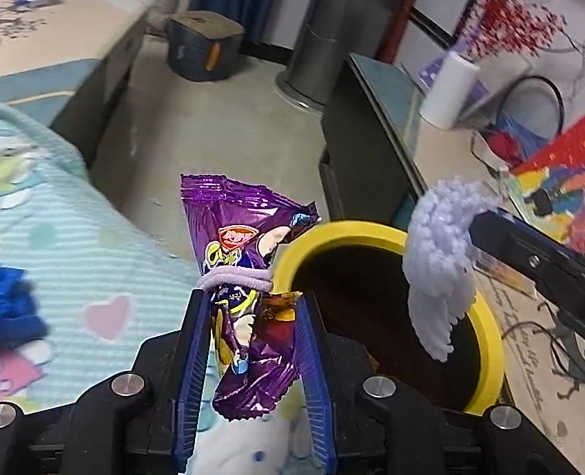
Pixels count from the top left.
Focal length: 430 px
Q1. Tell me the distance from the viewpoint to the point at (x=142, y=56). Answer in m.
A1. 1.722 meters

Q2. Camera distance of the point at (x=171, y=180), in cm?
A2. 121.8 centimeters

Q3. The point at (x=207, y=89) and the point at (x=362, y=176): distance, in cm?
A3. 93.9 centimeters

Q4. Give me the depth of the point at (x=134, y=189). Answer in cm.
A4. 113.6 centimeters

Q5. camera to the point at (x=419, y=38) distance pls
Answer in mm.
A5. 1608 millimeters

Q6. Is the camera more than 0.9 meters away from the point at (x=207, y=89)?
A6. yes

